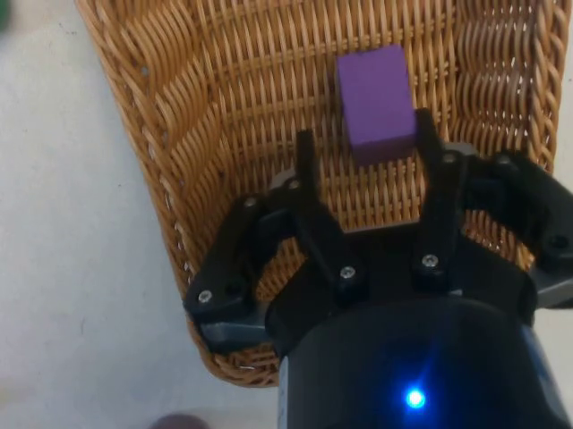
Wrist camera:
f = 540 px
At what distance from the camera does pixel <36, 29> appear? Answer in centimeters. 26.5 centimeters
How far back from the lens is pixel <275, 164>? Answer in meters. 0.306 meters
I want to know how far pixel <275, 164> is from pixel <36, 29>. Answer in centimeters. 13.6 centimeters
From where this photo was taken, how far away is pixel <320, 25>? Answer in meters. 0.269 meters
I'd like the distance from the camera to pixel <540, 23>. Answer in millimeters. 231 millimeters
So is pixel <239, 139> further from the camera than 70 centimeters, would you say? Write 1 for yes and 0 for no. 0
